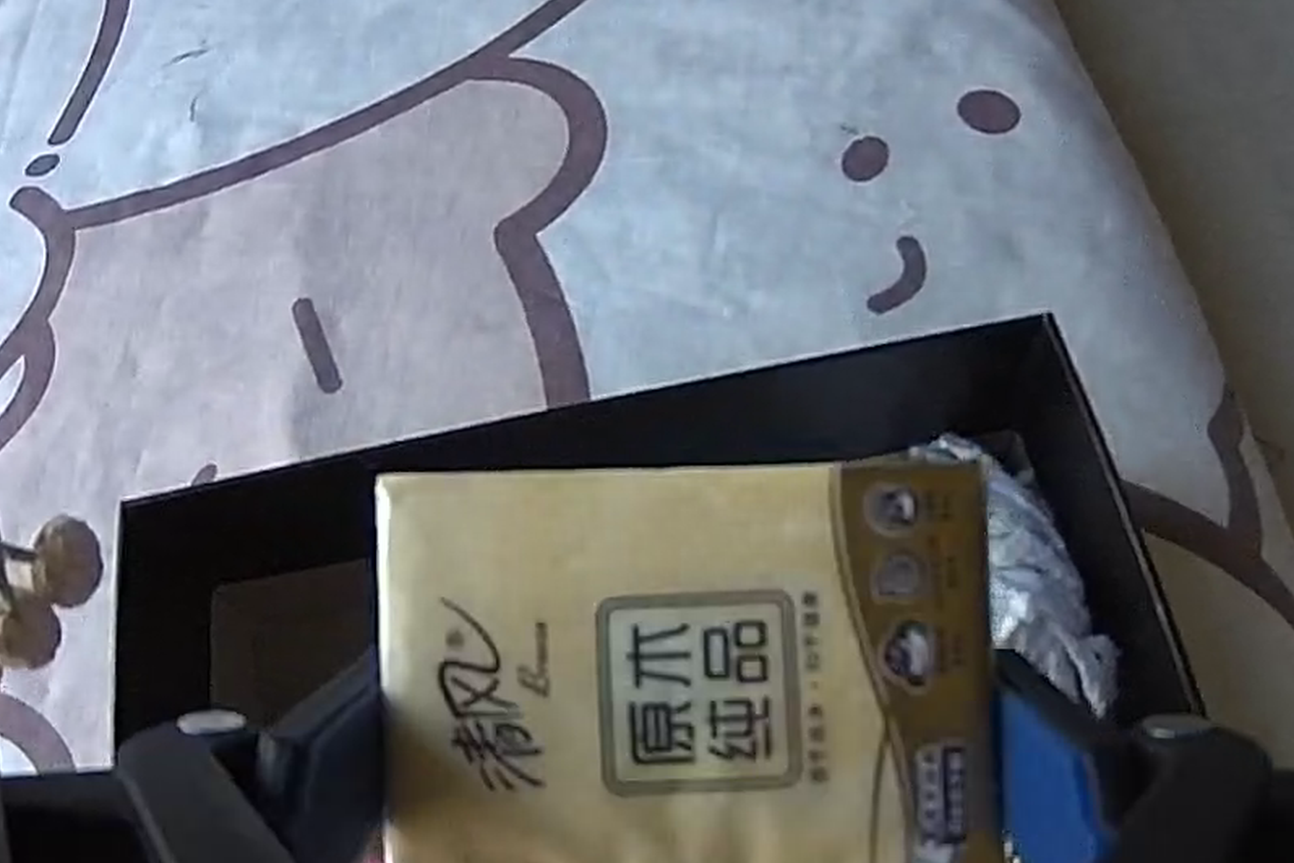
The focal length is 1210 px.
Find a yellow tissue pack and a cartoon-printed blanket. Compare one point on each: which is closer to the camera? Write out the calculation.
Yellow tissue pack: pixel (655, 685), depth ≈ 11.9 cm
Cartoon-printed blanket: pixel (430, 85), depth ≈ 39.2 cm
Comparison: 11.9 < 39.2
Answer: yellow tissue pack
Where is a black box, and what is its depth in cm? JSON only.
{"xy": [250, 576], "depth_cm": 26.3}
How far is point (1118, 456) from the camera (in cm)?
30.0
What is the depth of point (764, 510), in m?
0.125
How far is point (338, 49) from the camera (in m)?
0.408
